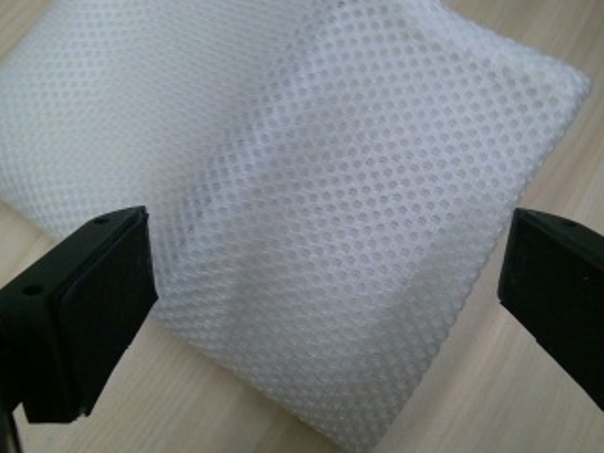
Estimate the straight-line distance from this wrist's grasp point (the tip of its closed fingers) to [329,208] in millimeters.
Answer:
29

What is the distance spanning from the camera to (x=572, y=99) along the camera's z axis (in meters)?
0.132

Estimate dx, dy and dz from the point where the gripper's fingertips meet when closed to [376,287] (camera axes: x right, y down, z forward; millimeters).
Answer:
(15, 18, 22)

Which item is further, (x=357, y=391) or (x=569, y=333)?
(x=357, y=391)

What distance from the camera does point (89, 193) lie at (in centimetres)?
16.0

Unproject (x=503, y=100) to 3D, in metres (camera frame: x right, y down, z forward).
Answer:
(0.066, -0.041, 0.135)

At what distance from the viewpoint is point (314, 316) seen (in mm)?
129

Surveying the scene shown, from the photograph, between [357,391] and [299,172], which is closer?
[357,391]

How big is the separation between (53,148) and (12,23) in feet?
0.291

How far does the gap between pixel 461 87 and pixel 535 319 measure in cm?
8.3

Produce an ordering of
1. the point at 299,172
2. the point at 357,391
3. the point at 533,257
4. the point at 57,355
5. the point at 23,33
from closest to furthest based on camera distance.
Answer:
the point at 57,355 → the point at 533,257 → the point at 357,391 → the point at 299,172 → the point at 23,33

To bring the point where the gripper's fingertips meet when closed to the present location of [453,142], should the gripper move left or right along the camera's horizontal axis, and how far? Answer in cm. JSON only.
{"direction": "right", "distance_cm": 4.1}

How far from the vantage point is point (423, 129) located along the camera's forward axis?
138 millimetres

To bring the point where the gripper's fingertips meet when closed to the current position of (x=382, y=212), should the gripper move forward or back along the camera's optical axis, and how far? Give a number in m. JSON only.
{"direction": "forward", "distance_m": 0.025}

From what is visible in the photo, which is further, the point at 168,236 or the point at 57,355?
the point at 168,236

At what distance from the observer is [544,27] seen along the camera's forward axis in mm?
204

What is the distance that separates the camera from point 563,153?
0.600 feet

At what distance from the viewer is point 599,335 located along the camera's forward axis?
0.071 m

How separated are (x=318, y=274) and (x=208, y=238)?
4.0cm

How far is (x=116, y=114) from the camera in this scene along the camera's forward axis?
0.550ft

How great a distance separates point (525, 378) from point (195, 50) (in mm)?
185

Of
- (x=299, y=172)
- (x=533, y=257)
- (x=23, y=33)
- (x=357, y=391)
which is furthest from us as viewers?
(x=23, y=33)

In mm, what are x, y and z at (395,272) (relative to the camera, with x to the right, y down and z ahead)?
(30, 15, 133)

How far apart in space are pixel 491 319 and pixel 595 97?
0.397 ft

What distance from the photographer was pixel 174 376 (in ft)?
0.498

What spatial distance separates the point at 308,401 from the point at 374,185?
7.4 cm

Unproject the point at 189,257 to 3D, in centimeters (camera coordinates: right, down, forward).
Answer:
(-3.8, 1.1, 13.9)
